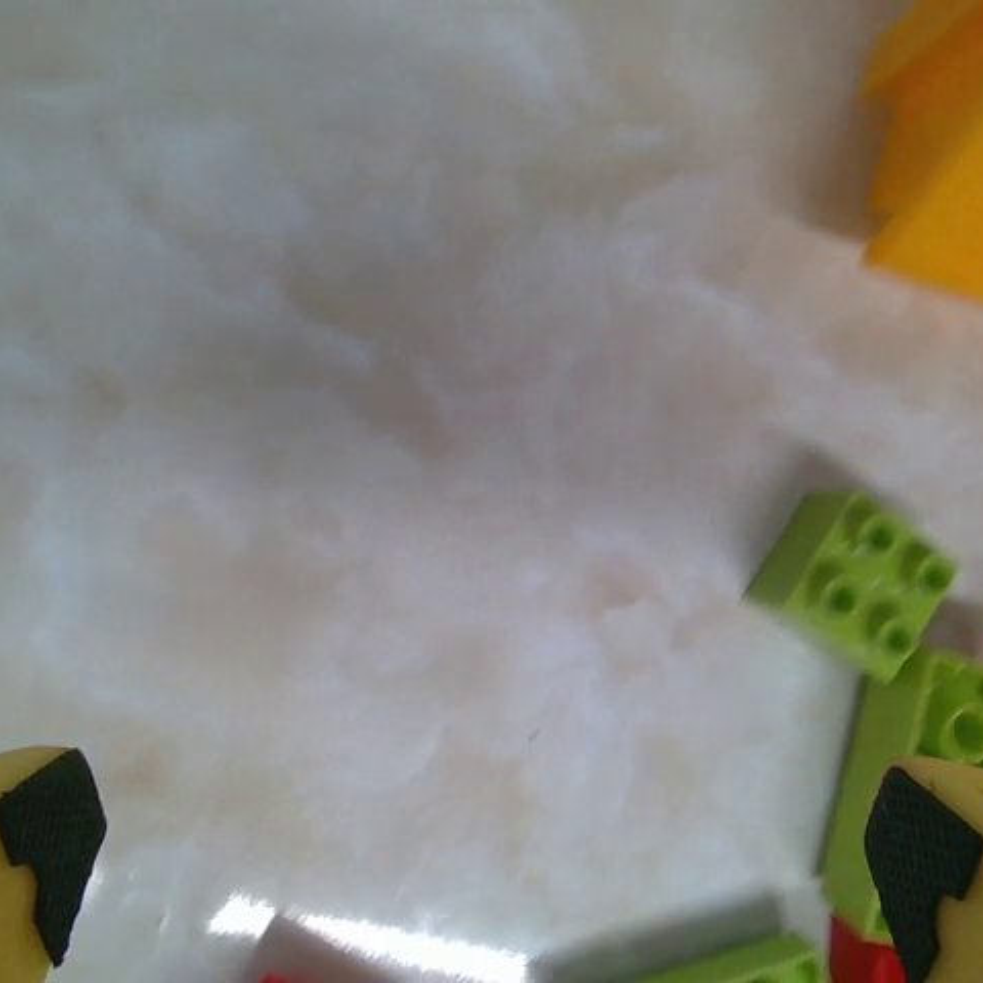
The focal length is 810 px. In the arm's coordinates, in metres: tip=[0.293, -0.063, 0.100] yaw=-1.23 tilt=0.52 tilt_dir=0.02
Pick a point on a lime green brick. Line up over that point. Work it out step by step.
Lime green brick: pixel (762, 953)
Where the gripper would land: (407, 664)
Offset right in the picture ≈ 0.082 m
Offset up in the picture ≈ -0.067 m
Picture right, in the arm's axes = (cos(yaw), sin(yaw)) = (cos(-1.23), sin(-1.23)) = (0.334, -0.942)
Picture up, in the arm's axes = (-sin(yaw), cos(yaw)) = (0.942, 0.334)
Move = offset right · picture right + offset up · picture up = 0.082 · (0.334, -0.942) + (-0.067) · (0.942, 0.334) = (-0.036, -0.100) m
Target = tip + move = (0.293, -0.063) + (-0.036, -0.100) = (0.257, -0.163) m
Distance to move = √((-0.036)² + (-0.100)²) = 0.106 m
Lined up before the move (within 0.02 m)? 0.106 ≥ 0.02, so no
